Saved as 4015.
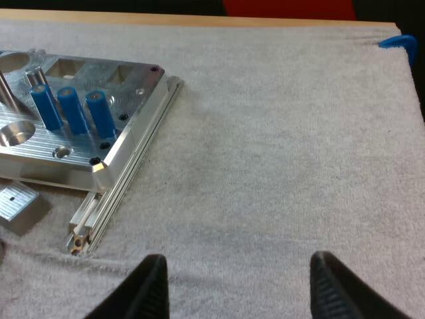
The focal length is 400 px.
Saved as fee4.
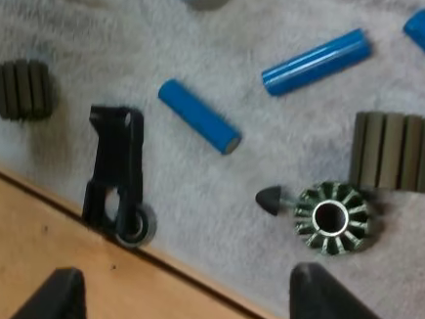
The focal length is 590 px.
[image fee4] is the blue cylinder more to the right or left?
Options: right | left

right

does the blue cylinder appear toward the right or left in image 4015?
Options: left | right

left

